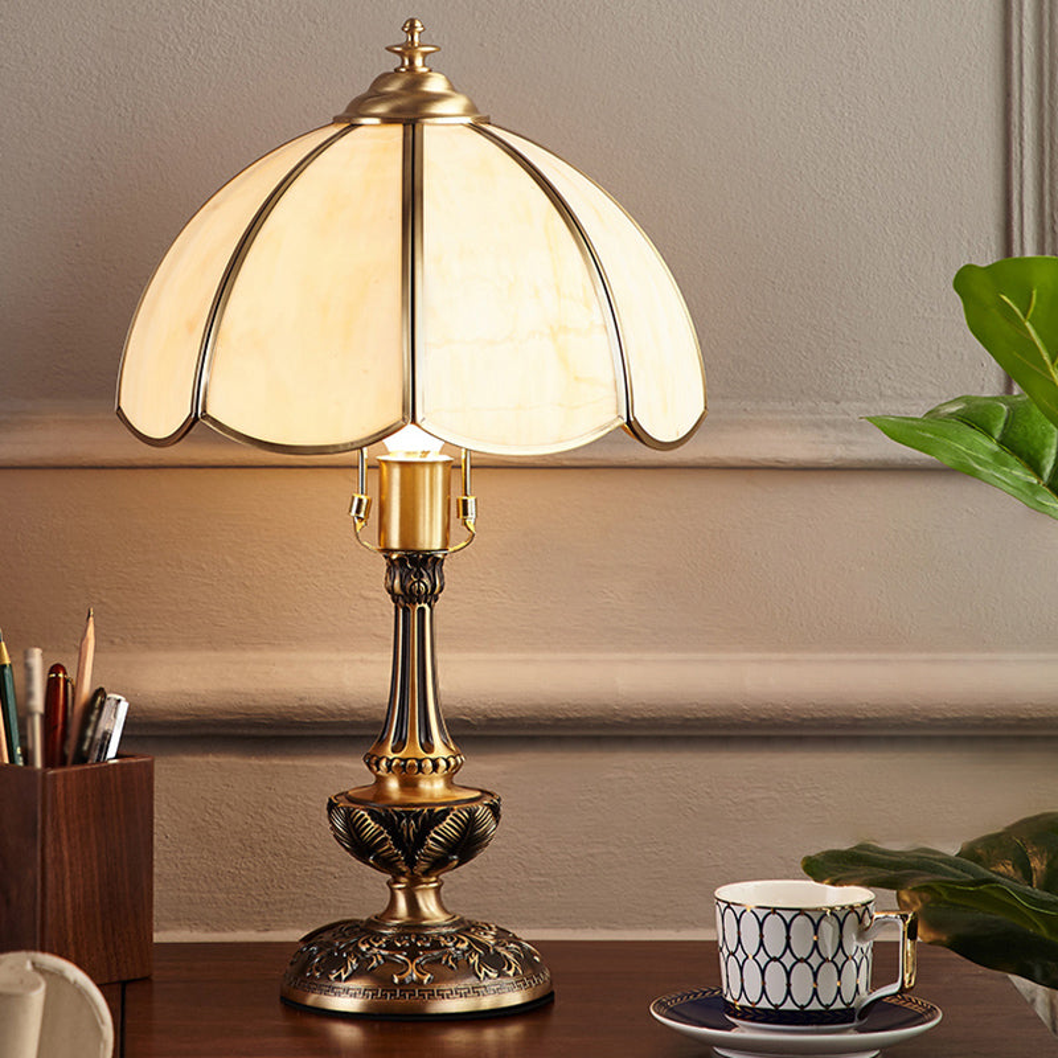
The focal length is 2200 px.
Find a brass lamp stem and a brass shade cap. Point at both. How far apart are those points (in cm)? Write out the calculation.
Brass lamp stem: pixel (413, 802), depth ≈ 116.8 cm
Brass shade cap: pixel (411, 90), depth ≈ 115.0 cm
Difference across the image ≈ 37.4 cm
Depth difference = 116.8 - 115.0 = 1.8 cm
Total distance = √(difference across the image² + depth difference²) = √(37.4² + 1.8²) = 37.4 cm
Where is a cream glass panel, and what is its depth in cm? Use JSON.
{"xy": [505, 307], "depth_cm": 108.9}
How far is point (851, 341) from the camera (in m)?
1.386
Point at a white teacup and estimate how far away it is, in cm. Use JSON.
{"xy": [803, 954], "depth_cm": 108.1}
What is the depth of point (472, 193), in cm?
111.7
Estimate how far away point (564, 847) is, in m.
1.389
